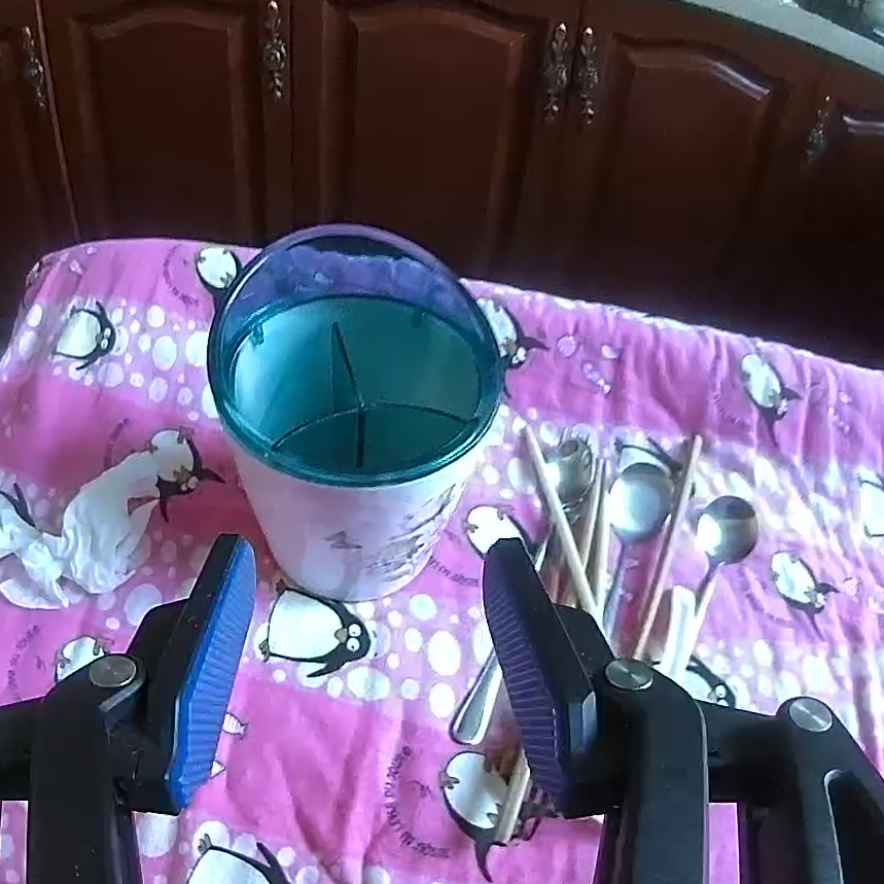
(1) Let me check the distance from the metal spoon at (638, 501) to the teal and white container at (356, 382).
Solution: 18.4cm.
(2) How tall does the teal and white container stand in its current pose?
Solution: 13.3cm.
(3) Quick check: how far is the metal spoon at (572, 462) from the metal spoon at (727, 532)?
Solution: 10.9cm.
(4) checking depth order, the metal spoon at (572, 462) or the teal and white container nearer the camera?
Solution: The teal and white container.
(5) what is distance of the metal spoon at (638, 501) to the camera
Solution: 35.0cm.
